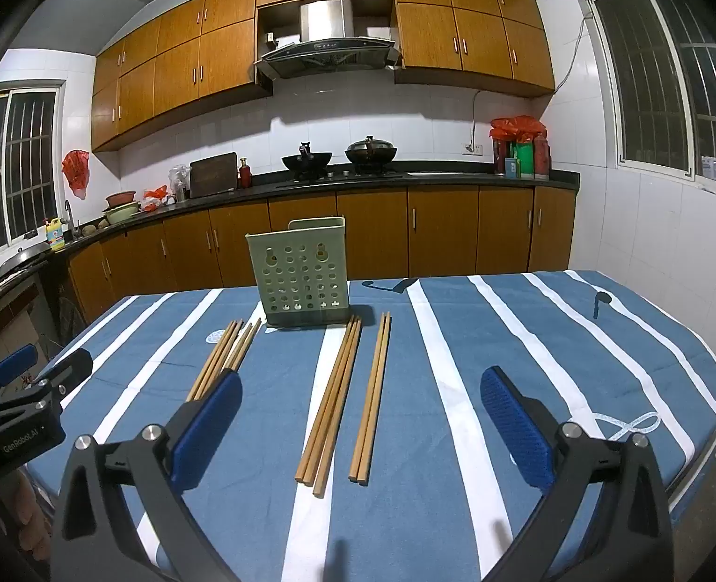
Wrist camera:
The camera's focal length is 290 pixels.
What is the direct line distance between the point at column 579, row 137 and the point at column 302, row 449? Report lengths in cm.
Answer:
approx. 213 cm
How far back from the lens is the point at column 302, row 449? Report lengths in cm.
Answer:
approx. 22 cm
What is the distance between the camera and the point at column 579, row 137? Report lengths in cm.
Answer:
approx. 124 cm
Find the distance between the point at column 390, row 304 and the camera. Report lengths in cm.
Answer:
approx. 47 cm
